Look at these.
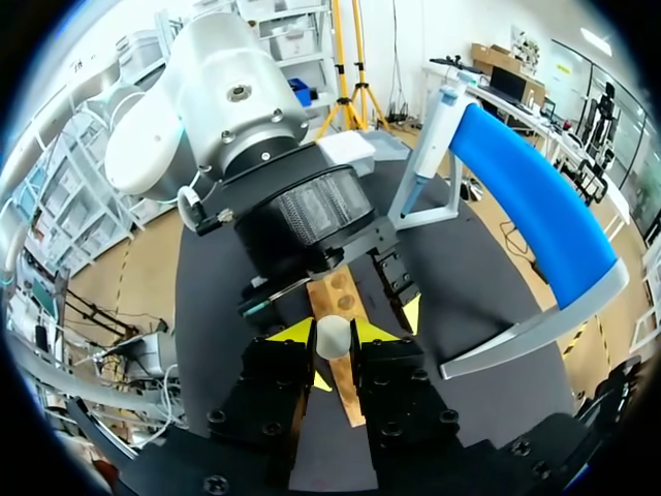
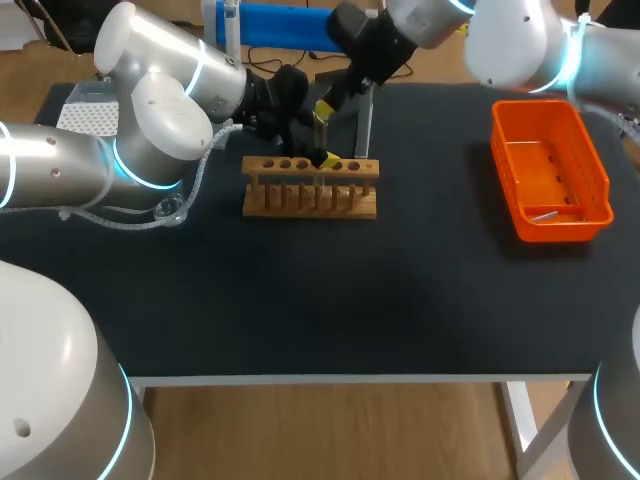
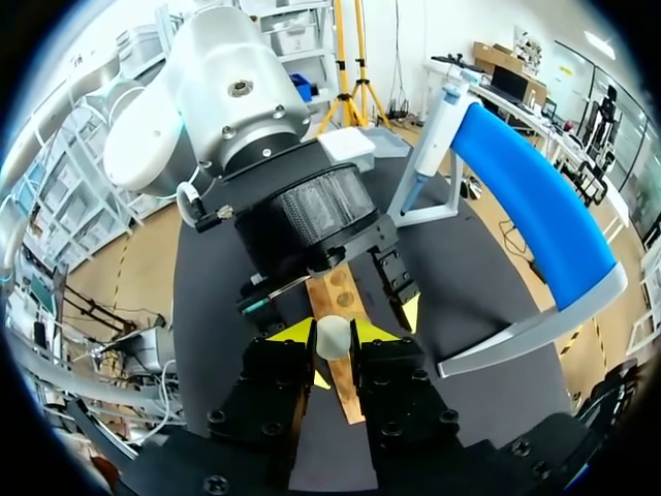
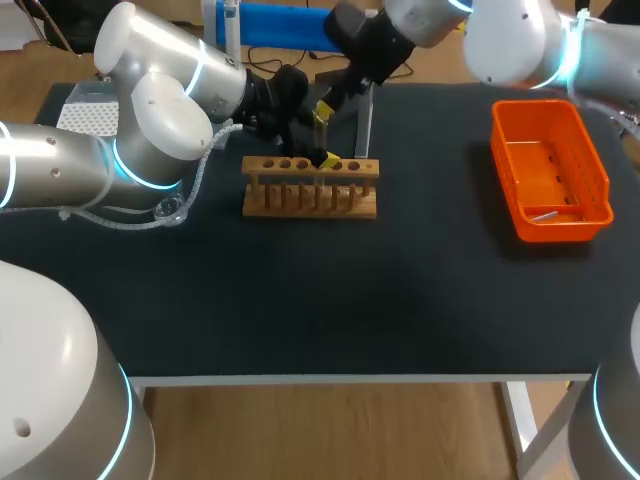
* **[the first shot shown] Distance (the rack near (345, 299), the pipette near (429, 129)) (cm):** 22.9
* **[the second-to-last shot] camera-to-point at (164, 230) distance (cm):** 159.4
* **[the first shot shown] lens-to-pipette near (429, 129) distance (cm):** 21.6
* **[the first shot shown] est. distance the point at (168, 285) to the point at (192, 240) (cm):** 129.1
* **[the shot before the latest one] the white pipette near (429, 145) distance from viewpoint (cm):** 22.2
